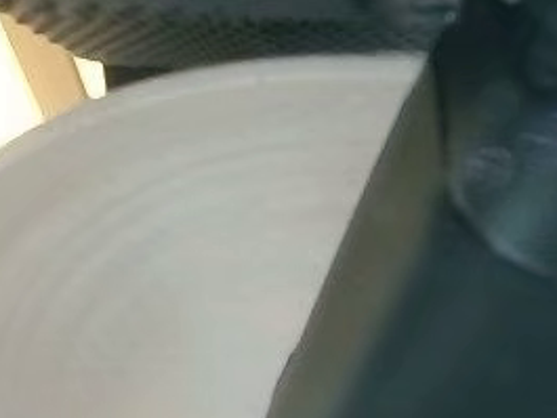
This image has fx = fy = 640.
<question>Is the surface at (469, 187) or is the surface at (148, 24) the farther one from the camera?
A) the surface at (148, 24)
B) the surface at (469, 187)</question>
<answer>A</answer>
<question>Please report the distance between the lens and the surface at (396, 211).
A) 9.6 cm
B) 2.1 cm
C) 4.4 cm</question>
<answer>C</answer>
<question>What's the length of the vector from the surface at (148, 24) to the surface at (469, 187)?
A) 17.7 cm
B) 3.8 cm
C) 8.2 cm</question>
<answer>B</answer>
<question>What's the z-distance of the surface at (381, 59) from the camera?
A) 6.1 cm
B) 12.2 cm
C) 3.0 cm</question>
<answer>A</answer>
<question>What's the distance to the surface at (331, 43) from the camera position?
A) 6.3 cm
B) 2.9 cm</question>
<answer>A</answer>
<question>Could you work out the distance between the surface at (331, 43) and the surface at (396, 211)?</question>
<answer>2.5 cm</answer>
